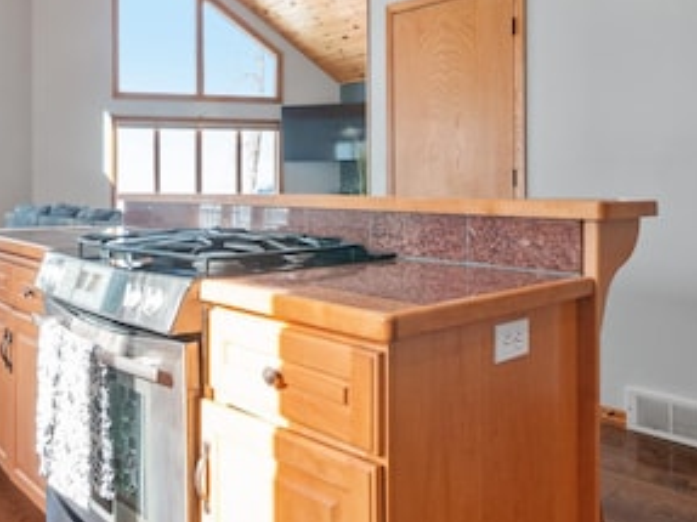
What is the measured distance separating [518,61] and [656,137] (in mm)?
754

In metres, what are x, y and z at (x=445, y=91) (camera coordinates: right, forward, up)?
(0.52, 3.66, 0.95)

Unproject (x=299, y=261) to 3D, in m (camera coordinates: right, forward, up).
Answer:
(-0.11, 1.48, 0.01)

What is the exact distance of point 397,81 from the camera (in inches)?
153

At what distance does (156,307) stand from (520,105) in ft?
8.34

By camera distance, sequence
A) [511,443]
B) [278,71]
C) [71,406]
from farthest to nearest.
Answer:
[278,71], [71,406], [511,443]

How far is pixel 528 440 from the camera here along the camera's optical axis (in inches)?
50.4

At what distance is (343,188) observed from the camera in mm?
8191

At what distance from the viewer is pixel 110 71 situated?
8.07 m

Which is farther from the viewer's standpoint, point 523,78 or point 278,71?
point 278,71

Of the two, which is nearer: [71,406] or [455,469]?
[455,469]

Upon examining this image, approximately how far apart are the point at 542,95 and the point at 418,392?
261 centimetres

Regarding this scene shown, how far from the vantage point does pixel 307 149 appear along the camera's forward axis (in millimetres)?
8233

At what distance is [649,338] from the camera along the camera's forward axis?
3.10m

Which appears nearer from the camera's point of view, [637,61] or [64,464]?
[64,464]

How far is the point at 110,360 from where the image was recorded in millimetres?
1450

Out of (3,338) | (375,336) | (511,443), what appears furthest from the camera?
(3,338)

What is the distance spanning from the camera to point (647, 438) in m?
3.09

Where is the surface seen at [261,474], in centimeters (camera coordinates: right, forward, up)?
(-16, 119, -36)

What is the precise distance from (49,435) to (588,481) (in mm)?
1278

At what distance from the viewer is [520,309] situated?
120 cm

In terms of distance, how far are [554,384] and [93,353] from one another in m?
0.98

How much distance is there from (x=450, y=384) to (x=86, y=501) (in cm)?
99
